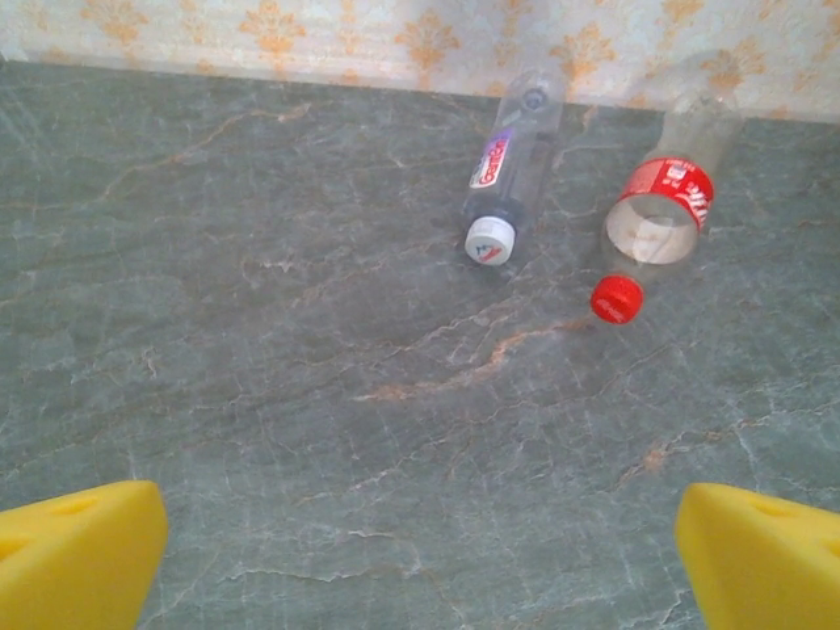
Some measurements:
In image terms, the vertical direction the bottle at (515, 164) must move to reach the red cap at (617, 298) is down.
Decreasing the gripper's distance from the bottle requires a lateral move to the right.
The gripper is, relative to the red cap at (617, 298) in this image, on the left.
